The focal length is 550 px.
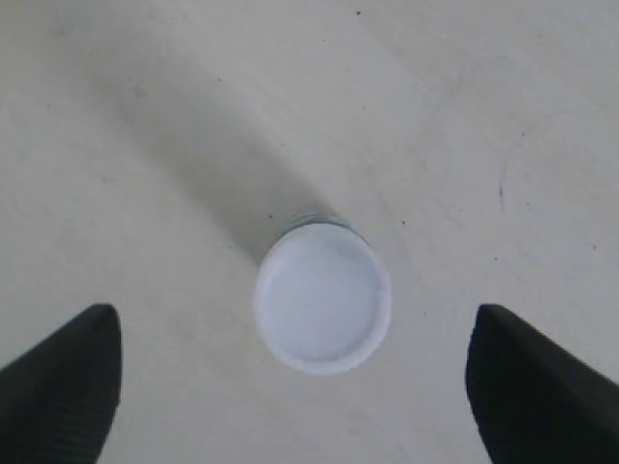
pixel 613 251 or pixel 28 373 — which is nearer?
pixel 28 373

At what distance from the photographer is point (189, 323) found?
21.2cm

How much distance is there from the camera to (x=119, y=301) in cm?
21.2

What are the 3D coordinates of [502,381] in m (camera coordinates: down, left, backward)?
(0.028, -0.036, -0.106)

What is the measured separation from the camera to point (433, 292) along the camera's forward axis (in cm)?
21.1

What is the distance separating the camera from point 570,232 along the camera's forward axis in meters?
0.210

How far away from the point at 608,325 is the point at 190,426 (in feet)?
0.528

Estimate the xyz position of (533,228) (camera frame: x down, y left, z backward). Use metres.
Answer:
(-0.001, -0.084, -0.210)

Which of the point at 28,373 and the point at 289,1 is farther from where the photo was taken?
the point at 289,1

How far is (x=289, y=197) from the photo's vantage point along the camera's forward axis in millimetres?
209

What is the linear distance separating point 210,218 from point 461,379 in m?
0.112

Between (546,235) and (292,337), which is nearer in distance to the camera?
(292,337)

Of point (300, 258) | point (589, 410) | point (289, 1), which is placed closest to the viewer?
point (589, 410)

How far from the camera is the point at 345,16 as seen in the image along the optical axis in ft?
0.674

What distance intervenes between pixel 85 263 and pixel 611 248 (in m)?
0.198

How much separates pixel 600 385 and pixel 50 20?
0.698ft

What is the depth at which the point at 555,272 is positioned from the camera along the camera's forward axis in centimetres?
21.1

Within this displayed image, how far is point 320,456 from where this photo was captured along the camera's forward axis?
8.47 inches

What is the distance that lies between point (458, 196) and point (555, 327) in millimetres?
61

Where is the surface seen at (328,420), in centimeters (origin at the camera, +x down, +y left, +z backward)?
(7.1, -0.7, -21.4)

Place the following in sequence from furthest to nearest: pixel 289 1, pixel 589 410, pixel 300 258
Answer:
pixel 289 1
pixel 300 258
pixel 589 410

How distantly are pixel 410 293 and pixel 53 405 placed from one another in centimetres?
14.3

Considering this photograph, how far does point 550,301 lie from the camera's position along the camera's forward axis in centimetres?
21.1
